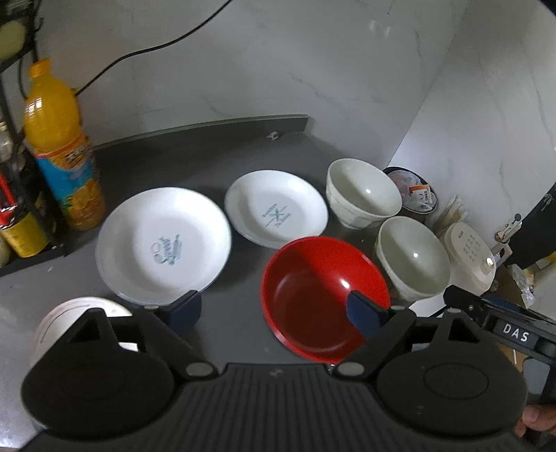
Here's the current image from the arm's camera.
1. Give a pixel on a dark grey counter, and its distance along the optical axis in inches.
(208,166), 20.2 inches
2. Give the pixel coordinates of a red bowl.
(313,288)
3. Give a pixel on a large white plate, and its distance along the optical axis in inches.
(163,243), 14.9 inches
4. How far back from the lens is the smaller white plate? Tell me briefly.
18.4 inches or so.
5. I want to know how far the spot at (346,130) is from the camera. Tell me briefly.
About 30.3 inches.
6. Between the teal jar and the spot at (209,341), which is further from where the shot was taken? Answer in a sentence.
The camera can't see the teal jar from here.
7. Check if the spot at (305,136) is closer to camera than the spot at (212,34).
No
